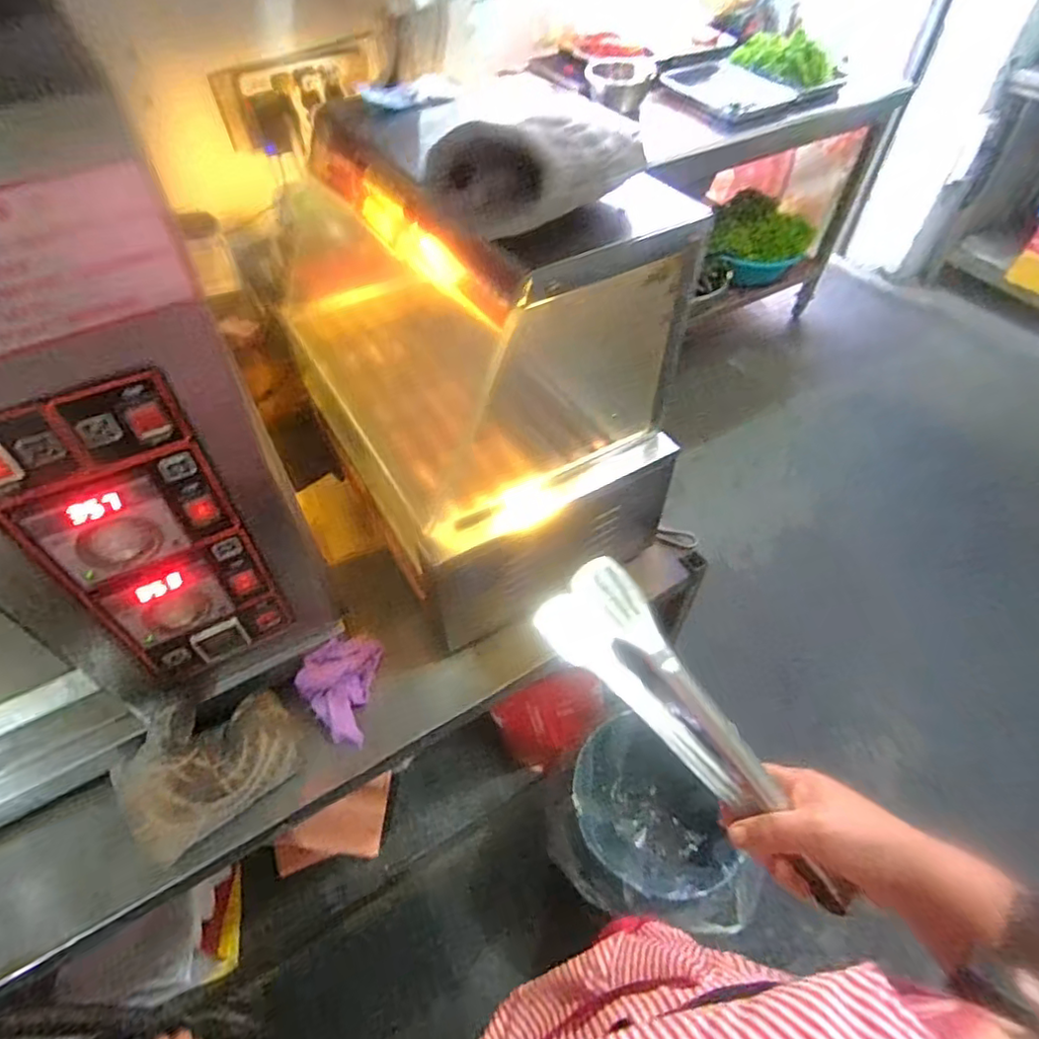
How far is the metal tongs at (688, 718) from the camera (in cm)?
44.3
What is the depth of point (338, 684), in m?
0.718
